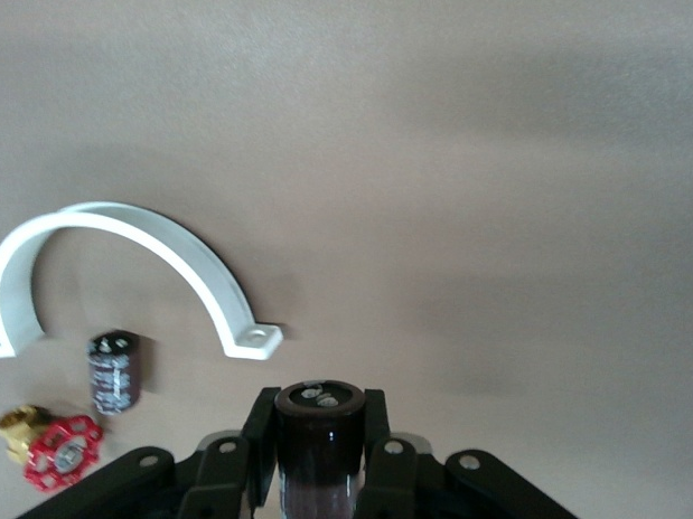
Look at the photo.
Which has the larger depth value, pixel (125,308) or pixel (5,389)?
pixel (5,389)
Is pixel (663,208) set back farther from the camera than pixel (166,196)?
no
What's the range from the camera to pixel (347,260) (inches)? No need to be exact. Number only.
9
how far away is pixel (347,260) from pixel (125,308)
(Unit: inches) No need to be exact. Number only.
6
Depth estimate for pixel (91,102), please. (Unit: inches) No need to be exact. Number only.
9
how far away is pixel (553,210) from the camera in this shot
(Unit: inches) No need to be exact. Number only.
8
How far is pixel (5,389) to pixel (166,196) (inches)? No need to be exact. Number only.
9
